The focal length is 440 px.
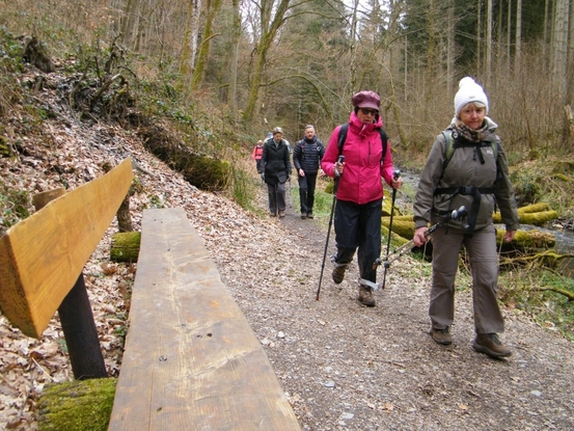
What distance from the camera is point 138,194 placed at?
7.34 metres

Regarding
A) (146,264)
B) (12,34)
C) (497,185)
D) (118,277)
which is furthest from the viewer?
(12,34)

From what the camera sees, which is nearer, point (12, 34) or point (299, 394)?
point (299, 394)

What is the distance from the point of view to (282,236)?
8.66 meters

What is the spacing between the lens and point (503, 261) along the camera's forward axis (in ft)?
25.1

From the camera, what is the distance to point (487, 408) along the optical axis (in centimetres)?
324

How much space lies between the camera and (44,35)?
31.6ft

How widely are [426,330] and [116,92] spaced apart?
7.43m

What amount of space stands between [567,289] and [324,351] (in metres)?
4.77

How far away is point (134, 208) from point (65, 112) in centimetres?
258

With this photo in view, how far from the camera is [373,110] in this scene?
14.9 feet

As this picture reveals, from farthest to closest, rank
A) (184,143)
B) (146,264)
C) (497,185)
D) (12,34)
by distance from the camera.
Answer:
(184,143)
(12,34)
(497,185)
(146,264)

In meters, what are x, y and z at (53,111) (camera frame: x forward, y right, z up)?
(7.56, -3.99, 1.77)

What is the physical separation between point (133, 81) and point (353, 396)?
9.02 m

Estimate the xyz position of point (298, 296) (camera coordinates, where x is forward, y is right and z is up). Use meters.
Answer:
(5.32, 0.14, -0.98)

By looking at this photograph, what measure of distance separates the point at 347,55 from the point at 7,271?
27.9 meters

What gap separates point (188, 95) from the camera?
13002mm

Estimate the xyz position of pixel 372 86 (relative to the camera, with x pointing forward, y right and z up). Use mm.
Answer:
(26286, 5050, 7637)

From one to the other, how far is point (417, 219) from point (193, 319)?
91.6 inches

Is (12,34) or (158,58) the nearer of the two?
(12,34)

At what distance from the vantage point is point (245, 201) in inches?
406

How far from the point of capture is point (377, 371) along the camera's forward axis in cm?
368

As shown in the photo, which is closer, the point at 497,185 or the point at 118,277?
the point at 497,185
